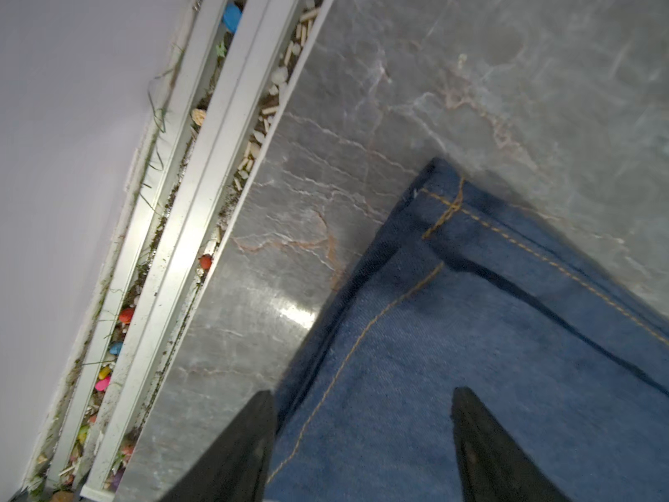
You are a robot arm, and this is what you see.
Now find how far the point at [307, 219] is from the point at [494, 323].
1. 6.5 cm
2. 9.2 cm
2. 9.2 cm
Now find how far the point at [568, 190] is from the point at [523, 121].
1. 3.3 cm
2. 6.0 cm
1. 3.3 cm
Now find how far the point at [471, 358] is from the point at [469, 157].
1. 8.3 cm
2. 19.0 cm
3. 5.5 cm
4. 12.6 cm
1. 8.3 cm
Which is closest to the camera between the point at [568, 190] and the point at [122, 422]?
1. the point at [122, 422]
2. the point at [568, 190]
2. the point at [568, 190]
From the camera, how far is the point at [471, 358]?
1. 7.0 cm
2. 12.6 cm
2. 12.6 cm
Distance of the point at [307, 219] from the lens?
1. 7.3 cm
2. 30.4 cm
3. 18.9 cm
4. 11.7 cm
4. 11.7 cm
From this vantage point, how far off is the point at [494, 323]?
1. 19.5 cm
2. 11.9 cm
2. 11.9 cm
